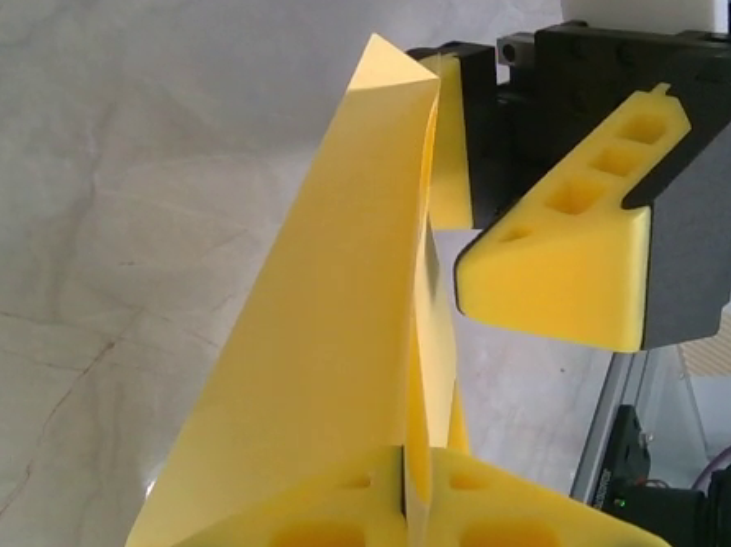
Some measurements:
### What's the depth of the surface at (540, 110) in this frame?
19.8 cm

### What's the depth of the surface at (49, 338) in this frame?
16.9 cm

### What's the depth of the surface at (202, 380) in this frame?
20.5 cm

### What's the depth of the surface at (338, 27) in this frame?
27.6 cm

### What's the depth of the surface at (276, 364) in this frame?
11.5 cm

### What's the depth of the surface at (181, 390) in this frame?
19.9 cm

